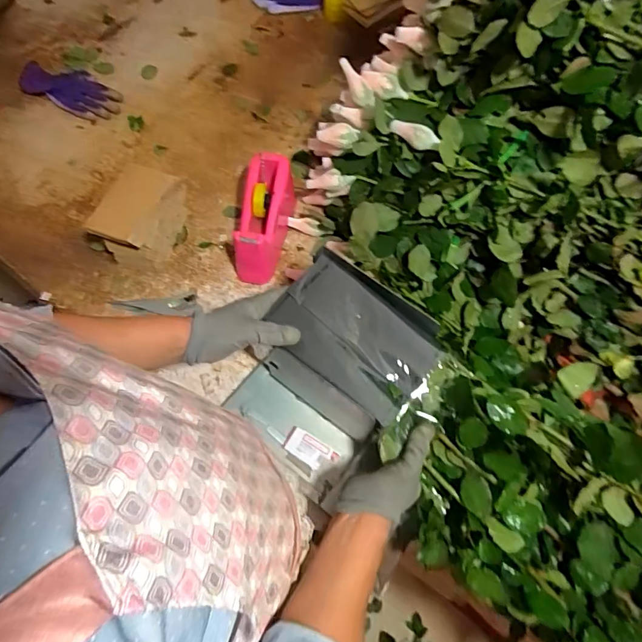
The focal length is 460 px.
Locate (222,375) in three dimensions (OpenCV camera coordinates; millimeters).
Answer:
(-156, 86, 732)

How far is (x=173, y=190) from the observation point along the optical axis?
737mm

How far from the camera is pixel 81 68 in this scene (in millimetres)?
970

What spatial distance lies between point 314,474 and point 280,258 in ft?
1.213

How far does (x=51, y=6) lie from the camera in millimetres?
1062

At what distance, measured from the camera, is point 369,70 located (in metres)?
0.726

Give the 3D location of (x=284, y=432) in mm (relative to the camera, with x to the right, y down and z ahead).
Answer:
(-53, 164, 681)

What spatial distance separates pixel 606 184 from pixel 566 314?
198mm

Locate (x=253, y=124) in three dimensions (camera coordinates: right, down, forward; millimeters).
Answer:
(-134, -395, 928)

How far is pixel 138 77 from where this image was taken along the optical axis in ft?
3.264

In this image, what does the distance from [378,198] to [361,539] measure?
51.5 centimetres

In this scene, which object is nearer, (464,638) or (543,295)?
(543,295)

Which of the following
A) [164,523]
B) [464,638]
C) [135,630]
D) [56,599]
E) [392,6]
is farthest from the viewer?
[464,638]

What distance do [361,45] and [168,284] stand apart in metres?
0.636

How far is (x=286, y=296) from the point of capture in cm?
60.3

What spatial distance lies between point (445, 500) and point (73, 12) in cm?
127.8

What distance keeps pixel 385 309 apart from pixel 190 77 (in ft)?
2.372

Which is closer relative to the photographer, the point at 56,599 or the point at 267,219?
the point at 56,599

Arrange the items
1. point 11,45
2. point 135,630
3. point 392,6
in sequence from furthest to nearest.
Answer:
point 11,45 → point 392,6 → point 135,630

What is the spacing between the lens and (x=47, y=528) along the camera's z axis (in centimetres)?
20.3

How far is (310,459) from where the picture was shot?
65.8cm

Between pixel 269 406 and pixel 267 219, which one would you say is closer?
pixel 269 406

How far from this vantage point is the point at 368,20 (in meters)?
0.948
